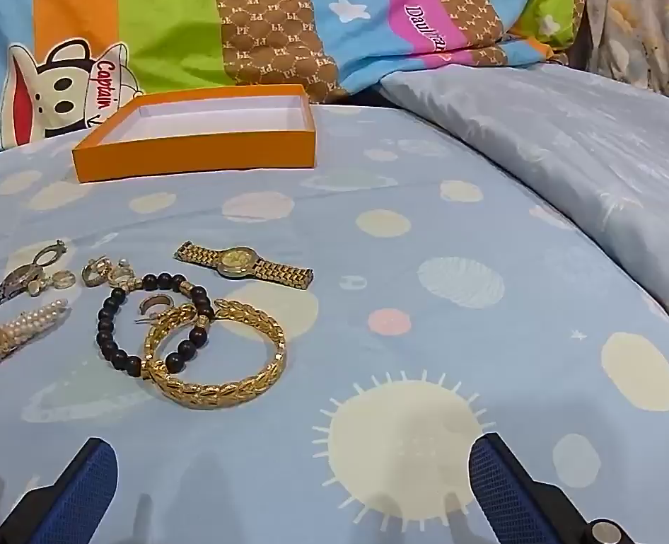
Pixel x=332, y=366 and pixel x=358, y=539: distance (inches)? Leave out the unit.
3.0

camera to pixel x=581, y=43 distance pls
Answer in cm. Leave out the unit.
88.2

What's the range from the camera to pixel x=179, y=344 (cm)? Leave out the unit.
17.9

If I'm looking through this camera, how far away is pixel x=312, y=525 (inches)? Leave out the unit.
4.9

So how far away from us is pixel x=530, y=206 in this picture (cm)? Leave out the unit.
32.4

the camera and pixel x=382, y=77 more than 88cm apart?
no

